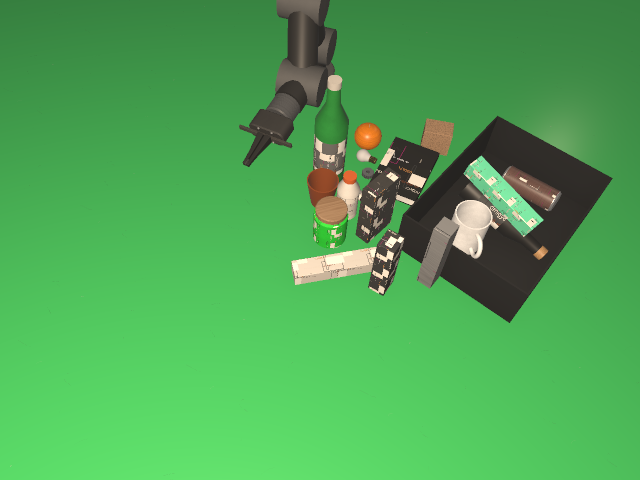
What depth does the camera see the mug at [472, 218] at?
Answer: Roughly 1.34 m from the viewpoint.
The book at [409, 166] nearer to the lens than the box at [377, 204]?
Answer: No
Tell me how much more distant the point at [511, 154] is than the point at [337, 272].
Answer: That's about 0.20 m.
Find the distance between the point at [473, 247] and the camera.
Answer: About 1.31 m.
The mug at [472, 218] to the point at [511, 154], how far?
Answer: Straight line: 0.25 m.
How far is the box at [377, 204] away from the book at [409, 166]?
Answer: It comes to 0.26 m.
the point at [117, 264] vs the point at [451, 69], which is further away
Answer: The point at [451, 69] is more distant.
